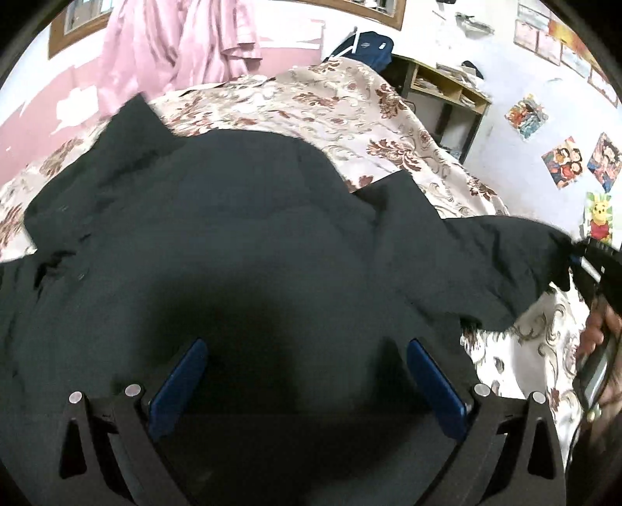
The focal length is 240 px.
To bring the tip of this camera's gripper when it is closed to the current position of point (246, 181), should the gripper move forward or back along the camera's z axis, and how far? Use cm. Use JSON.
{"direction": "forward", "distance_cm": 6.2}

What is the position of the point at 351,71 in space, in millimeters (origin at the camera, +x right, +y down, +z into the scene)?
(174, -782, 680)

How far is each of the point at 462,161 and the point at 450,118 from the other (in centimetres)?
40.8

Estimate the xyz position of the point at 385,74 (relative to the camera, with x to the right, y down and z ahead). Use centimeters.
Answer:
(36.5, -90.7, 78.4)

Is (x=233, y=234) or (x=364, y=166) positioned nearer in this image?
(x=233, y=234)

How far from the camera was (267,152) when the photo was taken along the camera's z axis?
0.215 m

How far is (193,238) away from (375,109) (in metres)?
0.792

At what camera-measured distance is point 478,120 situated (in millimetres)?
1284

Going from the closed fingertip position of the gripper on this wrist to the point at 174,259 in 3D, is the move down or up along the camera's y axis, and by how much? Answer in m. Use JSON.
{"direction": "up", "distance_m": 0.043}

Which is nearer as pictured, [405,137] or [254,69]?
[405,137]

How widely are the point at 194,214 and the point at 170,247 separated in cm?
3.5

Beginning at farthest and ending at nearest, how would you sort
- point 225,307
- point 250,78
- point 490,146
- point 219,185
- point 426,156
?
point 490,146 → point 250,78 → point 426,156 → point 219,185 → point 225,307

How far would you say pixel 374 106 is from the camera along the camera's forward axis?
660 mm

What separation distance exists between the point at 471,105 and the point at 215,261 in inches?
73.42

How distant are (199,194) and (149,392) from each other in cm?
16.0

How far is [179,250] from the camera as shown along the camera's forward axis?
147mm

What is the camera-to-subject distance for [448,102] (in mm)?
964

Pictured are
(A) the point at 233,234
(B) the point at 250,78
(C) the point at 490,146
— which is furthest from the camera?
(C) the point at 490,146

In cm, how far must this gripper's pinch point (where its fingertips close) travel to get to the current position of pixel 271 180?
13.7

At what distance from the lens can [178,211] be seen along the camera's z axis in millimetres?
166

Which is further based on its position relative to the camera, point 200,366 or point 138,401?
point 200,366

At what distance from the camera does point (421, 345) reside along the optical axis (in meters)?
0.096

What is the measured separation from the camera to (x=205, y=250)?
0.151m

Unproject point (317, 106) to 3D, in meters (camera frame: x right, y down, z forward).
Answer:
(0.036, -0.537, 0.649)

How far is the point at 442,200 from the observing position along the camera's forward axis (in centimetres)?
42.4

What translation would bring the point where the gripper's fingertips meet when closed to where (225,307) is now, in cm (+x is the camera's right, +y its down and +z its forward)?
(-4.7, -1.4, 0.3)

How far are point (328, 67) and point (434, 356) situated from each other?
1077 millimetres
